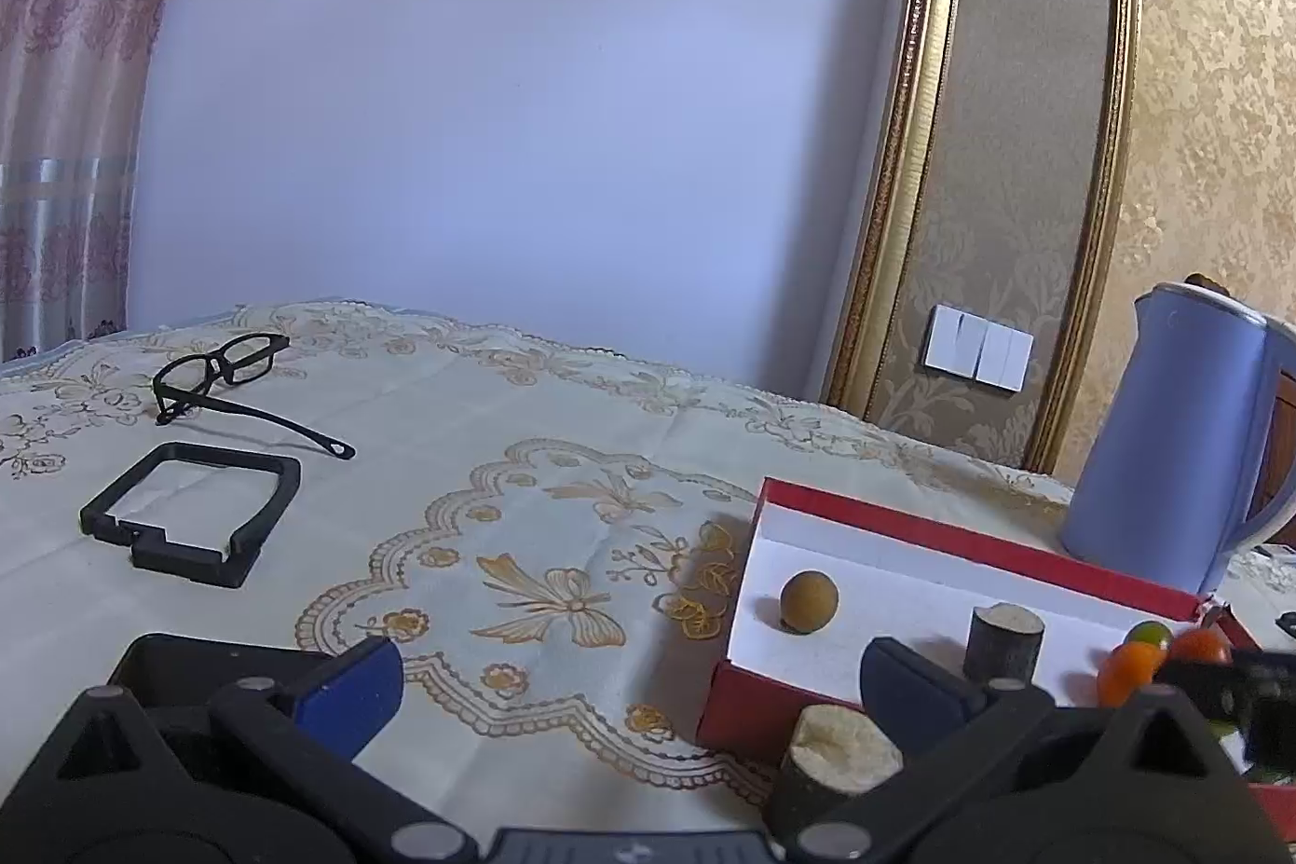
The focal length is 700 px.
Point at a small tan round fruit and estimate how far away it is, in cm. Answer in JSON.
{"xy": [810, 596], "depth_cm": 28.4}
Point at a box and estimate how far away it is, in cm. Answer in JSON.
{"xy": [913, 580], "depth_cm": 35.4}
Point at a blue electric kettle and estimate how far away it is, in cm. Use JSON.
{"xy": [1166, 483], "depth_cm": 38.4}
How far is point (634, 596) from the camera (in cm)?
29.4
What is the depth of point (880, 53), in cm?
82.9
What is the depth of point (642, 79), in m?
0.883
